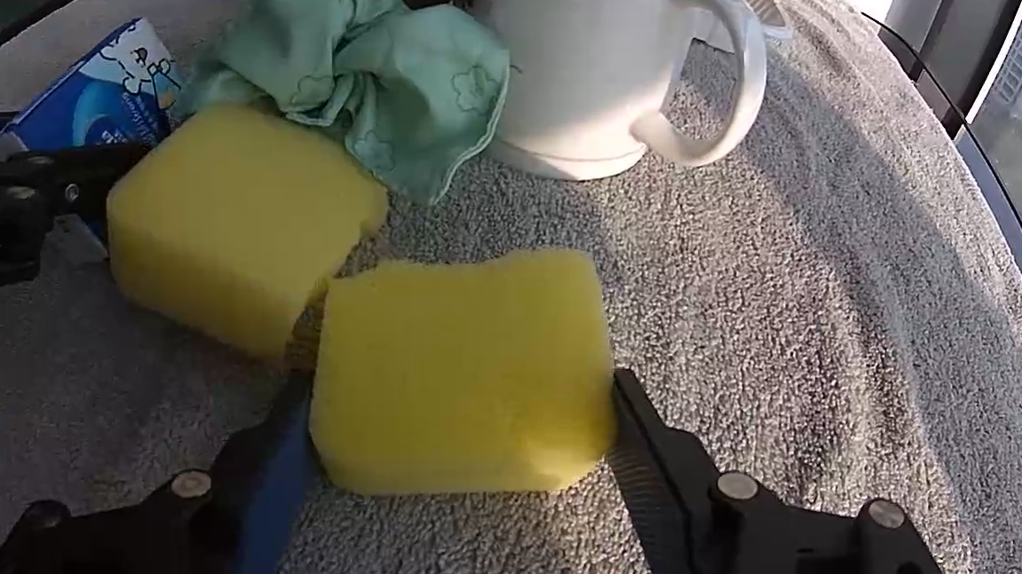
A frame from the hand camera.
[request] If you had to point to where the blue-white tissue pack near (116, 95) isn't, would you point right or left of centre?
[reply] right
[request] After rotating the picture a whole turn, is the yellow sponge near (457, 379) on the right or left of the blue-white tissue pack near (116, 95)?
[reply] right
